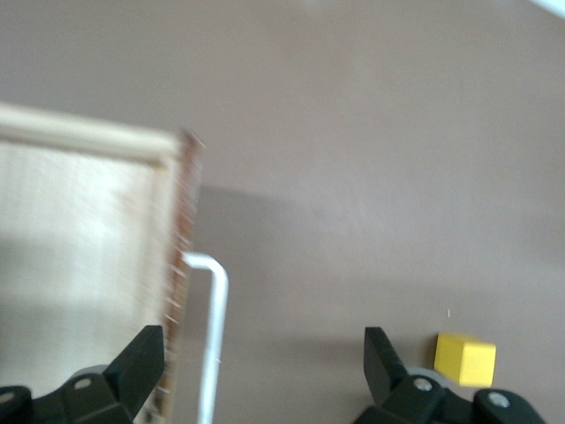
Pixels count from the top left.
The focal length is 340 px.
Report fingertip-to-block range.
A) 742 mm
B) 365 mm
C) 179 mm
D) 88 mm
B) 365 mm
